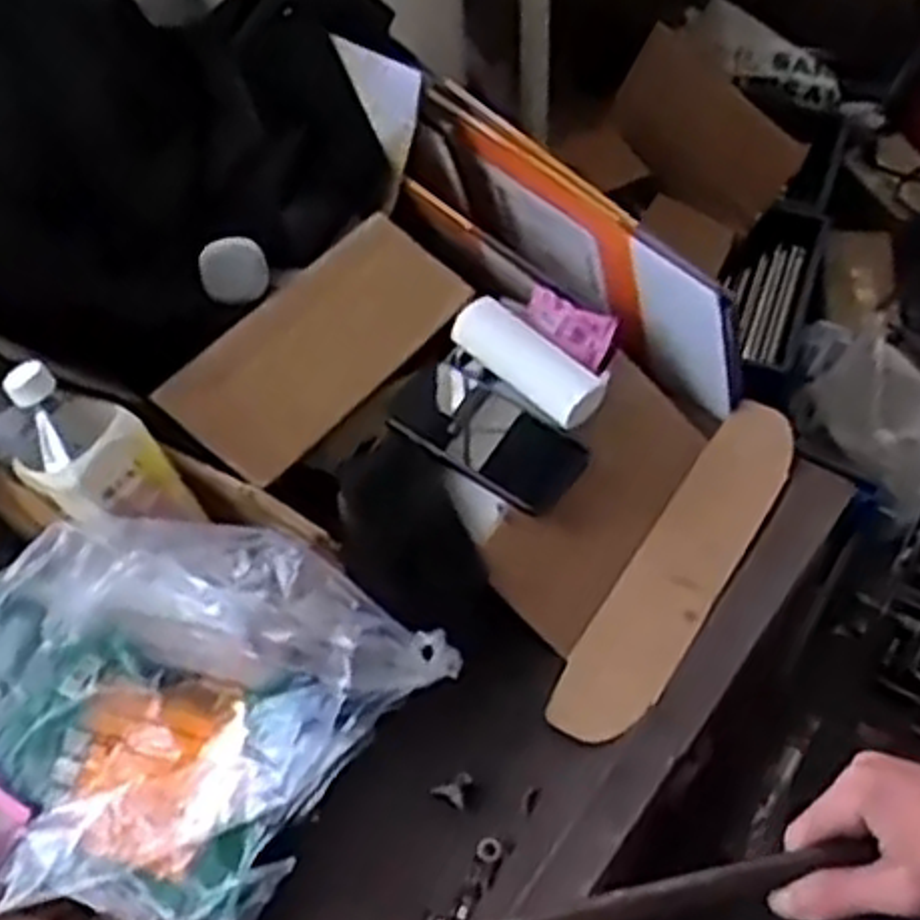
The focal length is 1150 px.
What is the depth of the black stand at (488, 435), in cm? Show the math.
Edges: (410, 378), (568, 492)
Actual size: about 16.2 cm
Size in pixels = sqrt((568 - 410)^2 + (492 - 378)^2) = 195 px
Depth = focal length * actual size / size in pixels = 1150 * 16.2 / 195 = 95.5 cm
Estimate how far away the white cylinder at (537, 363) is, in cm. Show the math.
Edges: (458, 315), (595, 411)
Actual size: about 14.1 cm
Size in pixels = sqrt((595 - 458)^2 + (411 - 315)^2) = 167 px
Depth = focal length * actual size / size in pixels = 1150 * 14.1 / 167 = 97.1 cm
